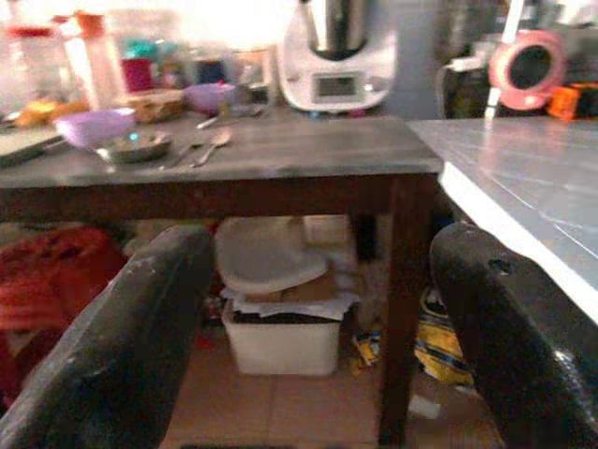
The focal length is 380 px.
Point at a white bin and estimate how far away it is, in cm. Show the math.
Location: (302, 350)
Opposite edges: (228, 335), (338, 357)
Span in pixels = √((338 − 228)² + (357 − 335)²) = 112 px
True span ≈ 31.2 cm
Depth = focal length × true span / span in pixels = 380 × 31.2 / 112 = 105.9 cm
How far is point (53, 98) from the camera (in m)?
1.058
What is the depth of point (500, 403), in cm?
7.1
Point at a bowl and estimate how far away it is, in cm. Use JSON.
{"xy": [79, 136], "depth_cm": 68.6}
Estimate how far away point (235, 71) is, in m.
1.143
